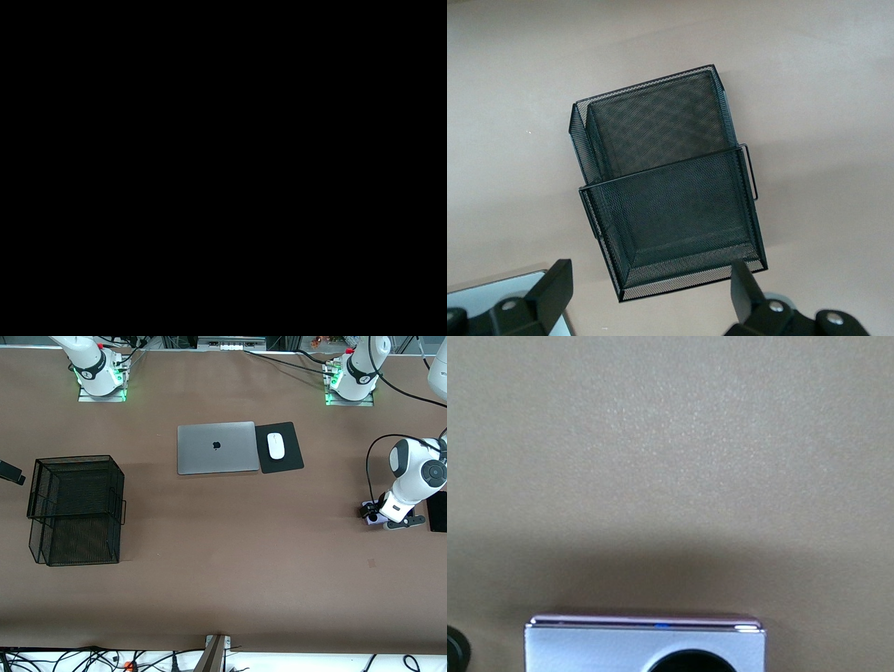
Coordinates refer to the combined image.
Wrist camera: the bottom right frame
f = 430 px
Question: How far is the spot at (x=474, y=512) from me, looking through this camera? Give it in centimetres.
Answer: 14.1 cm

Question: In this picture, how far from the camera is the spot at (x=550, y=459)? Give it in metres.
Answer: 0.141 m

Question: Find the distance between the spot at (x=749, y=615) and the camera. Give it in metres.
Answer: 0.139 m

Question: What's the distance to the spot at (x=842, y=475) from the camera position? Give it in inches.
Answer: 5.5 in

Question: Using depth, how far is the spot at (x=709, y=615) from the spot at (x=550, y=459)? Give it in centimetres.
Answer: 7.2 cm

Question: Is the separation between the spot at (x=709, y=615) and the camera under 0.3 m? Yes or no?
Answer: Yes

